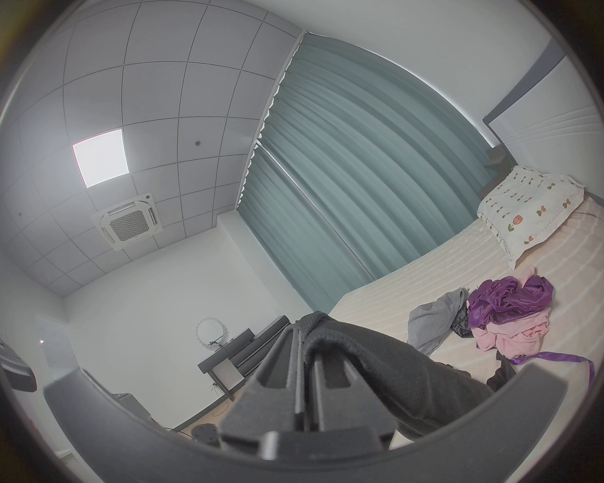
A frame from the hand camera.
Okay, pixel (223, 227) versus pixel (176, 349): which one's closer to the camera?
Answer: pixel (176, 349)
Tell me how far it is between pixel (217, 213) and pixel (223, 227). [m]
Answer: 0.32 m
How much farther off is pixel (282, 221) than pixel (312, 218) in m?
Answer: 0.43 m
